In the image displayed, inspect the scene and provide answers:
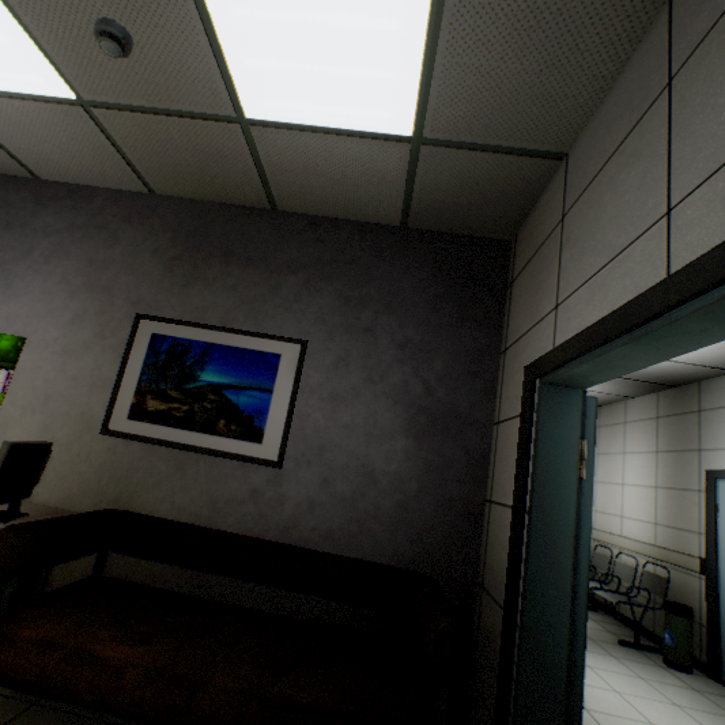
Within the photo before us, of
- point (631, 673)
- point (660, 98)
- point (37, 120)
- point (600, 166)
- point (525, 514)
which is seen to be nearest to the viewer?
point (660, 98)

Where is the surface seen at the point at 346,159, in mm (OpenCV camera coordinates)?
(-107, -1245, 2656)

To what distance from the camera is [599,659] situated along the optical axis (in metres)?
4.76

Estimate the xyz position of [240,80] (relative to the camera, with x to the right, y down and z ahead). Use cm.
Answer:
(-63, -145, 219)

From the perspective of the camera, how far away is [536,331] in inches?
94.2

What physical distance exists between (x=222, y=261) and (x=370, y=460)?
1.83 meters

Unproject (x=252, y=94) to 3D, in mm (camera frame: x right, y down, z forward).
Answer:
(-589, -1420, 2264)

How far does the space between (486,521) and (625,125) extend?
7.13 ft

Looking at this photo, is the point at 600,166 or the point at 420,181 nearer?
the point at 600,166

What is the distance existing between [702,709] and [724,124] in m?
5.03

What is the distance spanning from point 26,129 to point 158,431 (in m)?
2.24

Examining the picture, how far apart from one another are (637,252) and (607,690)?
4262mm

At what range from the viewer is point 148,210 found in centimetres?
335

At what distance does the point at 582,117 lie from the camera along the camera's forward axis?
2.12 m

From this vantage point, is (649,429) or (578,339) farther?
(649,429)

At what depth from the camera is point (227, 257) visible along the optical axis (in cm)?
325

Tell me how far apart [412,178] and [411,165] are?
0.13 metres

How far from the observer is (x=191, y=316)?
124 inches

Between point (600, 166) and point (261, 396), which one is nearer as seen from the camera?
point (600, 166)

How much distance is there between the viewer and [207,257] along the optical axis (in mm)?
3251

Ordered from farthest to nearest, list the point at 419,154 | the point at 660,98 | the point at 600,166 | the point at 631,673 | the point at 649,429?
the point at 649,429
the point at 631,673
the point at 419,154
the point at 600,166
the point at 660,98

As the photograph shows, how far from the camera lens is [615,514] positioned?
23.4 ft

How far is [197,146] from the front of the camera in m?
2.74
